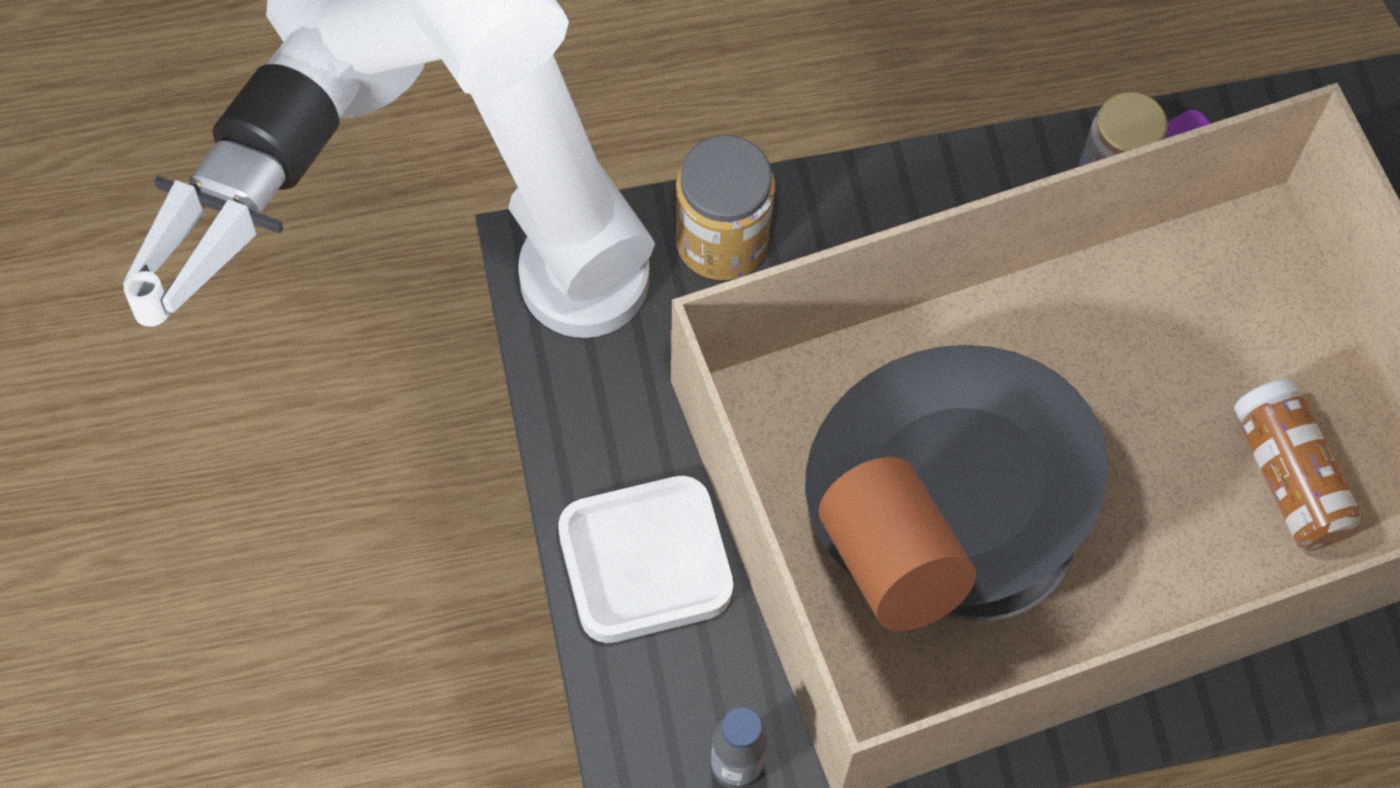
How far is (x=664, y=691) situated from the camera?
2.046m

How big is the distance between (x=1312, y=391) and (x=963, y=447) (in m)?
0.335

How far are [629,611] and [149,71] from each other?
1.210m

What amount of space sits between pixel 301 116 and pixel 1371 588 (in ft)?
3.060

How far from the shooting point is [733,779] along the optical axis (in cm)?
198.4

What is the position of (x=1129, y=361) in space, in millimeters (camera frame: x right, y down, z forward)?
(378, -29, 2164)

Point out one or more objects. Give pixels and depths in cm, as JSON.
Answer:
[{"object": "plate", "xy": [976, 456], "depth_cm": 205.2}, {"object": "jar", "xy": [724, 207], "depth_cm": 207.5}]

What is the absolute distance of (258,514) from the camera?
8.981ft

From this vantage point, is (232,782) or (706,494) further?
(232,782)

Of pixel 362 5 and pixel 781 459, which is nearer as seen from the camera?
pixel 362 5

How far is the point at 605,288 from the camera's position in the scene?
6.896ft

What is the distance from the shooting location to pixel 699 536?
2095 mm

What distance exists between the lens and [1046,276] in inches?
86.39

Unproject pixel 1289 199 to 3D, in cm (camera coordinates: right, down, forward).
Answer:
(53.5, -17.6, 222.8)

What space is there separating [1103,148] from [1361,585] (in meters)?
0.449

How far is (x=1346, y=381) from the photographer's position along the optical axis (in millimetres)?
2160

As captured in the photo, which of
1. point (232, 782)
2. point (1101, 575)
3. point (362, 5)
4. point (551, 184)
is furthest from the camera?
point (232, 782)

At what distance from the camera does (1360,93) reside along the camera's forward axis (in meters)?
2.275
